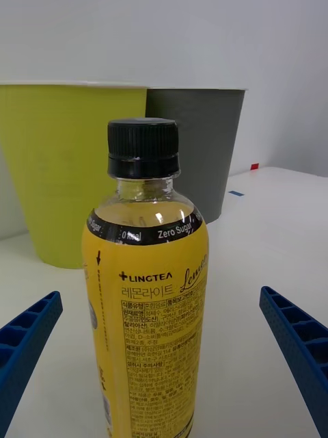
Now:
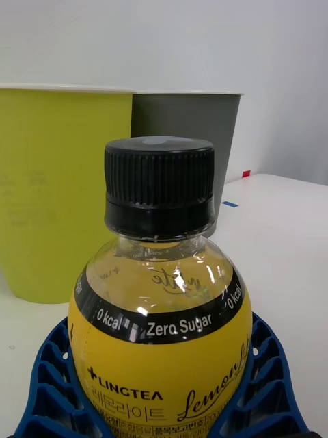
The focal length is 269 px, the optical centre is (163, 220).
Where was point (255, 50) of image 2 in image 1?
[265, 47]
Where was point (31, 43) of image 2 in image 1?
[59, 44]
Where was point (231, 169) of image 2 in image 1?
[240, 161]
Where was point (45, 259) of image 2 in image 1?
[69, 228]
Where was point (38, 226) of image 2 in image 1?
[65, 199]
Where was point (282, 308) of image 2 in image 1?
[273, 279]
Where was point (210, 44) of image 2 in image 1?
[221, 42]
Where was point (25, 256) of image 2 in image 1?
[53, 225]
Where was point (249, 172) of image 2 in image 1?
[257, 164]
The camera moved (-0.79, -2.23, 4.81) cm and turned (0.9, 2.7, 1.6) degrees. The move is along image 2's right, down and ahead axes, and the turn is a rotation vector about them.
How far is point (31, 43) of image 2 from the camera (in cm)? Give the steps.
In image 1: (59, 44)
Lens distortion: small
Corrected for the turn = (59, 44) rotated by (-0.9, -2.7, -1.6) degrees = (40, 50)
Disparity in x = 40 - 31 = 9 px, too small to triangulate
Estimated depth: about 35.6 cm
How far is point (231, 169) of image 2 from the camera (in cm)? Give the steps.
In image 1: (240, 161)
Lens distortion: small
Corrected for the turn = (240, 161) rotated by (-0.9, -2.7, -1.6) degrees = (225, 164)
Disparity in x = 225 - 231 = -6 px, too small to triangulate
Estimated depth: about 75.7 cm
